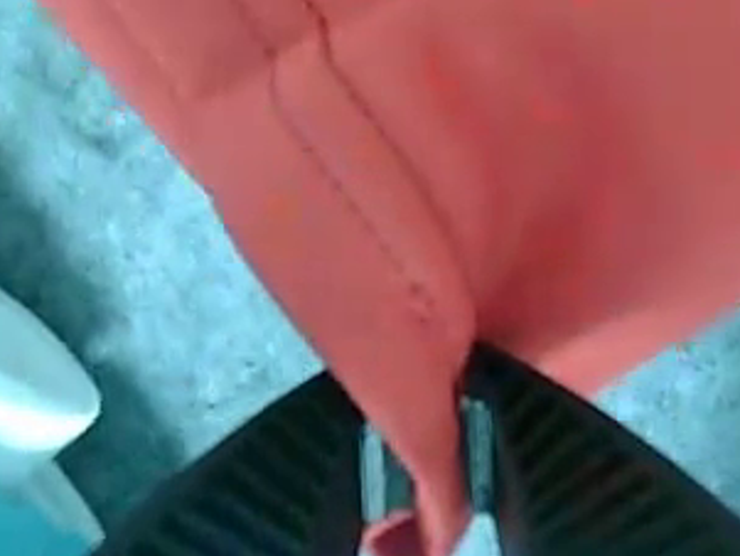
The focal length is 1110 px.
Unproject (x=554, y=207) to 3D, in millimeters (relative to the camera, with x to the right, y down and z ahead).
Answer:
(25, -9, 149)

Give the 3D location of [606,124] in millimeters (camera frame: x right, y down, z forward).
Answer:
(31, -20, 145)

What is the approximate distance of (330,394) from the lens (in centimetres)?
12.2

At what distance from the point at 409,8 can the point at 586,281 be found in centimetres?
4.6

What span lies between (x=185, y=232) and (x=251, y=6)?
0.151ft

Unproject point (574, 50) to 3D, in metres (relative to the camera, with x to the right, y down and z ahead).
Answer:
(0.026, -0.029, 0.139)

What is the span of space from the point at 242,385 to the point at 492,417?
70 mm

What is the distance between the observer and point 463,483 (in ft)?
0.42

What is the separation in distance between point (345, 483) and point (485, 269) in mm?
43

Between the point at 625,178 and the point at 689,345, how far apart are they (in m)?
0.05

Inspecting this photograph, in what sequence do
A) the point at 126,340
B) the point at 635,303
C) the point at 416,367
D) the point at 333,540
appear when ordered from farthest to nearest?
1. the point at 126,340
2. the point at 635,303
3. the point at 416,367
4. the point at 333,540

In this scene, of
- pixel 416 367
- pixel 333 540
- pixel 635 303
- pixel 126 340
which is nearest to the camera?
pixel 333 540

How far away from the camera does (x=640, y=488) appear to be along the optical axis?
103mm

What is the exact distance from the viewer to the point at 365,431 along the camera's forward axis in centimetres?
11.9

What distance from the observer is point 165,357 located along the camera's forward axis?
179mm

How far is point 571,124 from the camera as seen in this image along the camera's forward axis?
0.14 m

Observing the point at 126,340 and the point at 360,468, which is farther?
the point at 126,340

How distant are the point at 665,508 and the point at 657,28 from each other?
0.215 ft

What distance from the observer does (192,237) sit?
167 mm

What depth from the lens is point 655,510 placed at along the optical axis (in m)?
0.10

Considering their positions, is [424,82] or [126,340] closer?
[424,82]

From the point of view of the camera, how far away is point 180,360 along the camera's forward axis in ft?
0.59

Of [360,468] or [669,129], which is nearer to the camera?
[360,468]
